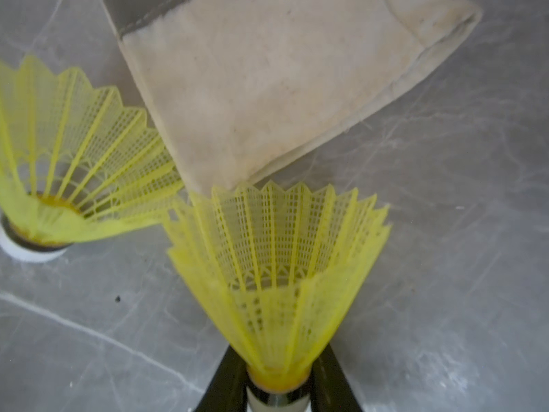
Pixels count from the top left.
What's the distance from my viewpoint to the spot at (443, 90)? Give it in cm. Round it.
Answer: Its depth is about 9 centimeters.
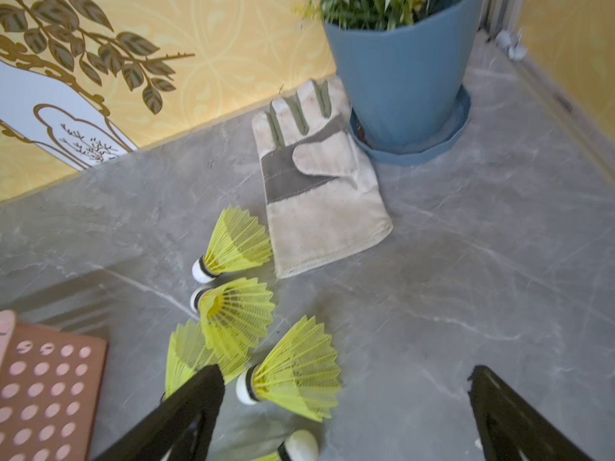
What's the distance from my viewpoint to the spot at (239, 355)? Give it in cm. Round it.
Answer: Its depth is about 23 centimeters.
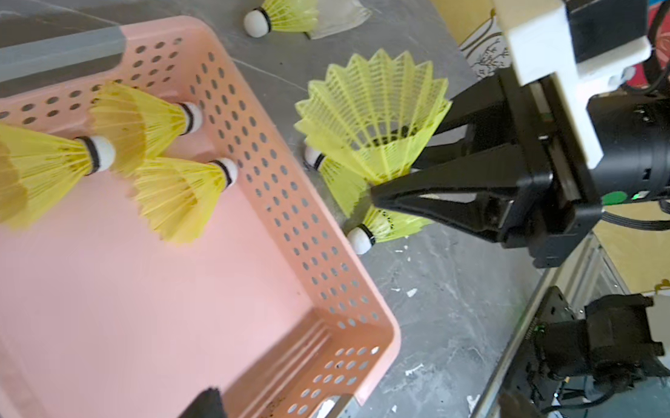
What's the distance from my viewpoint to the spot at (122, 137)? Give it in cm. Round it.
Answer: Its depth is about 31 centimeters.
